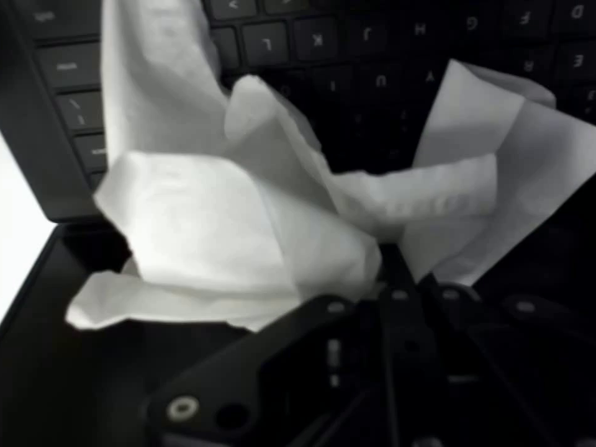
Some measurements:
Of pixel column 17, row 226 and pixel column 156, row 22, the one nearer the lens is pixel column 156, row 22.
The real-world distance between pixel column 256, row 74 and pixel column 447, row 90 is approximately 0.072m.
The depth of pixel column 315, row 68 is 0.174m.
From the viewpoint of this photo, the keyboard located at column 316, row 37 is 0.167m away.
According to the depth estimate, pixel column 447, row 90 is 0.166m from the camera.
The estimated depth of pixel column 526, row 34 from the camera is 0.165m.
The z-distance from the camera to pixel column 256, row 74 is 0.175m.
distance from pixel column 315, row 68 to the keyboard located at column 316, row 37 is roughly 0.011m
